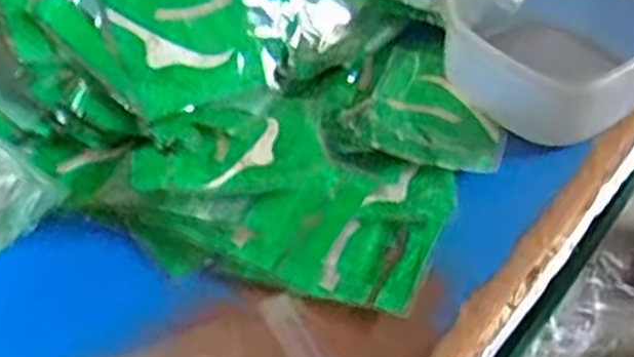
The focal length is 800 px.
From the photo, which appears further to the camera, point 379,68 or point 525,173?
point 379,68

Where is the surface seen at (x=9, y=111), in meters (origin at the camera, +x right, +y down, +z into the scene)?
(-0.216, -0.046, 0.619)

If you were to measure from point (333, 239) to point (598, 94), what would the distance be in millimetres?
216

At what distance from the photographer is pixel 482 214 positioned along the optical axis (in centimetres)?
55.6

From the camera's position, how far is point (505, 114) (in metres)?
0.610

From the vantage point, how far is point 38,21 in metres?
0.610

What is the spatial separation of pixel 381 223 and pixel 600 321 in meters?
0.916

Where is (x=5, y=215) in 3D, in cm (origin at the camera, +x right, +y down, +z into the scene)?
(-20.8, 2.7, 58.2)

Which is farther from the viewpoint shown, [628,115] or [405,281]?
[628,115]

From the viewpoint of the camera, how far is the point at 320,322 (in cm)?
49.6

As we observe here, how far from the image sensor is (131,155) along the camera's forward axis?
1.936ft

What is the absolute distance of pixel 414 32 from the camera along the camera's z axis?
0.693m

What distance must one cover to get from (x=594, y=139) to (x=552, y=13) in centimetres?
14.5

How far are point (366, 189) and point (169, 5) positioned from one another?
0.684ft

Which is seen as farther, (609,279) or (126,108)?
(609,279)

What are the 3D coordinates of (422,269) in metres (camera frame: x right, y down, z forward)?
(0.069, 0.060, 0.522)

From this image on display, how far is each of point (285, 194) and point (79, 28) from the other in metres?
0.197

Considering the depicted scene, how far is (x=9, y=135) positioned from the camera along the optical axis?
616 mm

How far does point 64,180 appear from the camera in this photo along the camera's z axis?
0.599 metres

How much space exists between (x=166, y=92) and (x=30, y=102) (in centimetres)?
9.4

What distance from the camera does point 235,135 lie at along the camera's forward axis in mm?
614

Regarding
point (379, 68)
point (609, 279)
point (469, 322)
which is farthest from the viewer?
point (609, 279)

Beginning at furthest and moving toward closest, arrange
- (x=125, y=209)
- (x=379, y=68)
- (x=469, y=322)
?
(x=379, y=68) > (x=125, y=209) > (x=469, y=322)
